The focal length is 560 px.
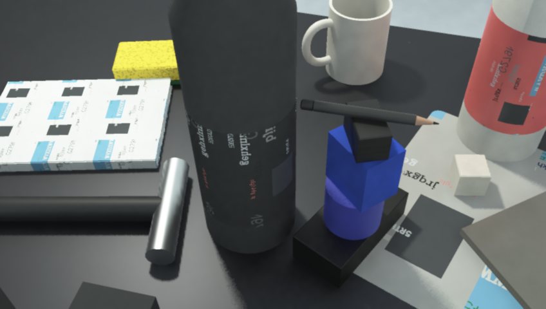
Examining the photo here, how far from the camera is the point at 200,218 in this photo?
0.546 metres

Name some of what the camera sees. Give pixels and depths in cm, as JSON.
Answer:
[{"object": "block", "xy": [364, 176], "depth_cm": 41.9}, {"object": "pen", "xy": [364, 112], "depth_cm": 40.5}, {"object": "mug", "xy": [353, 40], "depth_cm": 63.5}, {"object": "sponge", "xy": [146, 60], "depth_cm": 67.8}]

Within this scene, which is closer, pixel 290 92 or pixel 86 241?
pixel 290 92

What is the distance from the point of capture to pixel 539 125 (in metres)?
0.555

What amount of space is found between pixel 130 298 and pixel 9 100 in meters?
0.329

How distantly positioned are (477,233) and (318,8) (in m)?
1.560

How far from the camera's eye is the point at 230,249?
1.698 ft

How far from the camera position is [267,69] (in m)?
0.370

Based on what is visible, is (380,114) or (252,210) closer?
(380,114)

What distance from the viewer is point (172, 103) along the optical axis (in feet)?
2.181

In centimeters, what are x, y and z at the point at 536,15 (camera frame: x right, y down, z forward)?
(22.1, -11.6, 46.6)

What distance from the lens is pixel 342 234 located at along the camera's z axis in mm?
482

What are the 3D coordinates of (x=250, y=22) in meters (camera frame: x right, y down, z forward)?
(-0.014, -0.082, 0.346)

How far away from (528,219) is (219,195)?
0.961ft

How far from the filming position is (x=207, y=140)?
1.371 ft

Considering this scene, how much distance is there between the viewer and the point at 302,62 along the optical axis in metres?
0.714

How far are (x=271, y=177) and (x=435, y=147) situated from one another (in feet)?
0.781
